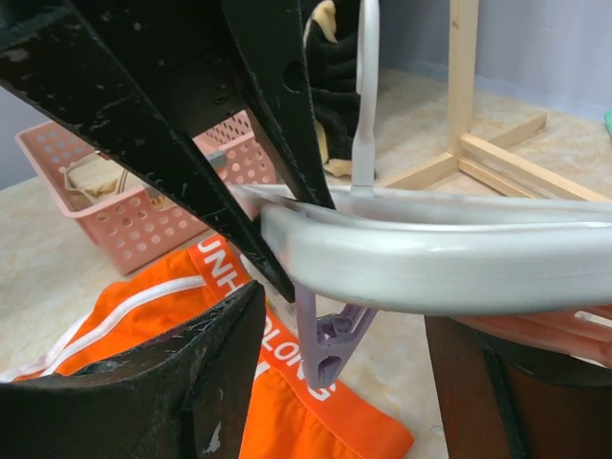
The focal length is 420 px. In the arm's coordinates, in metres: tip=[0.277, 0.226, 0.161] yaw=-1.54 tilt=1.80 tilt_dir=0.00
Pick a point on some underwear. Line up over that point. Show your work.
Underwear: pixel (305, 423)
Going straight down, the gripper lands at: (346, 289)
Gap right in the image ~ -0.045 m
Gap up in the image ~ 0.029 m (measured parallel to the ground, though from here the point appears below the landing spot)
Image right, in the arm's axes = (cos(yaw), sin(yaw)) = (cos(-1.54), sin(-1.54)) = (0.031, -1.000)
Image up, in the arm's axes = (-sin(yaw), cos(yaw)) = (1.000, 0.031)
Move = gap right * image right + gap up * image up = -0.045 * (0.031, -1.000) + 0.029 * (1.000, 0.031) = (0.028, 0.046) m
Goal = tip + move = (0.277, 0.226) + (0.028, 0.046) = (0.305, 0.272) m
Distance to move = sqrt(0.028**2 + 0.046**2) = 0.054 m
Already lined up (within 0.02 m)? 0.054 >= 0.02, so no
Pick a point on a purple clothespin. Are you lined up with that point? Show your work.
Purple clothespin: pixel (331, 334)
Going straight down, the gripper lands at: (346, 289)
Gap right in the image ~ -0.006 m
Gap up in the image ~ -0.012 m
Image right, in the arm's axes = (cos(yaw), sin(yaw)) = (cos(-1.54), sin(-1.54)) = (0.031, -1.000)
Image up, in the arm's axes = (-sin(yaw), cos(yaw)) = (1.000, 0.031)
Move = gap right * image right + gap up * image up = -0.006 * (0.031, -1.000) + (-0.012) * (1.000, 0.031) = (-0.012, 0.006) m
Goal = tip + move = (0.277, 0.226) + (-0.012, 0.006) = (0.265, 0.232) m
Distance to move = sqrt((-0.012)**2 + 0.006**2) = 0.013 m
Lined up (within 0.02 m)? 0.013 < 0.02, so yes
